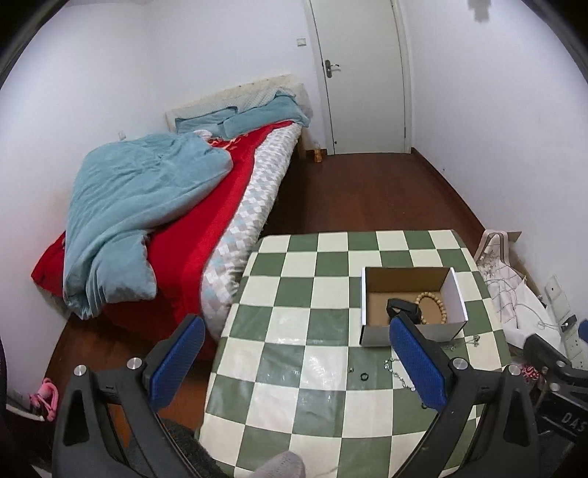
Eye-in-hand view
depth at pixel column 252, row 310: 450 millimeters
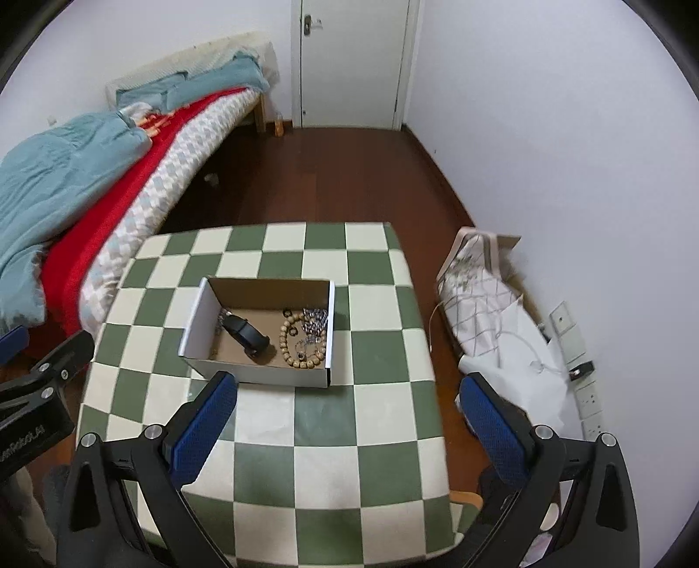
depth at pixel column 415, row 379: 347 millimeters
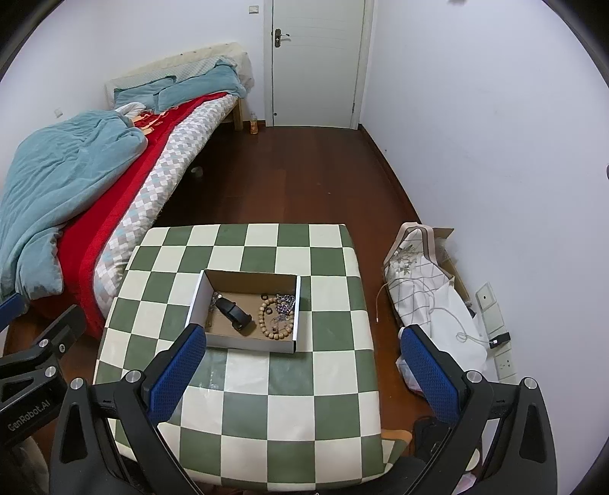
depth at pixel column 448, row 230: 795 millimeters
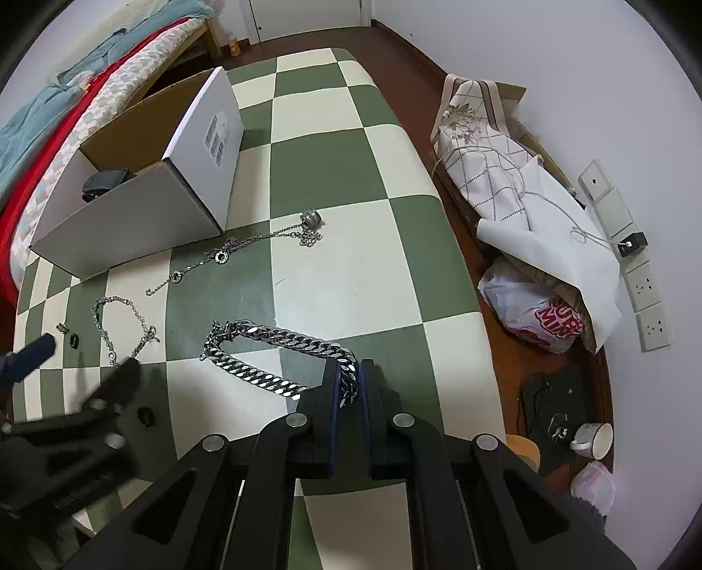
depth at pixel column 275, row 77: 232 millimeters
